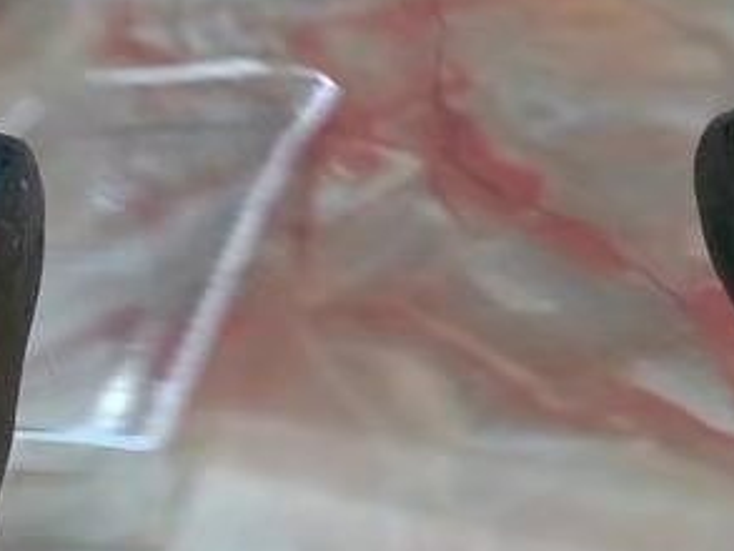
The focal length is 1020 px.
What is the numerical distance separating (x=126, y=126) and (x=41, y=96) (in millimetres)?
62

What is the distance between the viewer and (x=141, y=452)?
21.7cm

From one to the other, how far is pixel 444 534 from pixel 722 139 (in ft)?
0.361

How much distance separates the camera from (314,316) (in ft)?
0.817

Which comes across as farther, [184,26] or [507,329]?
[184,26]

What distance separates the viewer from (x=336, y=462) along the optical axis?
0.208m

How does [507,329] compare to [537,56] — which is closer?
[507,329]

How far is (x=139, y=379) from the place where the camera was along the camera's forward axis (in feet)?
0.777

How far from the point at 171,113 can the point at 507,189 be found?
0.439ft

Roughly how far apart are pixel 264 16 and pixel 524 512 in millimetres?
294

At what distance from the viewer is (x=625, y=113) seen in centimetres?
30.9

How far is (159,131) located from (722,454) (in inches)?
8.62

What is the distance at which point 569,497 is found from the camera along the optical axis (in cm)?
19.2

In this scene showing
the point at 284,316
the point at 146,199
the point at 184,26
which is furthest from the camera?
the point at 184,26

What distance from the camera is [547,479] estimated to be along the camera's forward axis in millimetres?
197

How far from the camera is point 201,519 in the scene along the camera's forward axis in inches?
7.89

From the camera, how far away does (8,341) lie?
8.6cm

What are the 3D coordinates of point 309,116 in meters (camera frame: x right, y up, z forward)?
(-0.020, 0.053, 0.337)

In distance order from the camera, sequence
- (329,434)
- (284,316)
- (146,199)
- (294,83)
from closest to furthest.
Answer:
(329,434) → (284,316) → (146,199) → (294,83)

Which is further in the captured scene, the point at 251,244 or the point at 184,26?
the point at 184,26

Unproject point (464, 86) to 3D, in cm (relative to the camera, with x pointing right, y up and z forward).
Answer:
(3.2, 6.4, 34.2)

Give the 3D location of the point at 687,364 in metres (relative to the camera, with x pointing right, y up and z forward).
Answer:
(0.066, -0.018, 0.218)
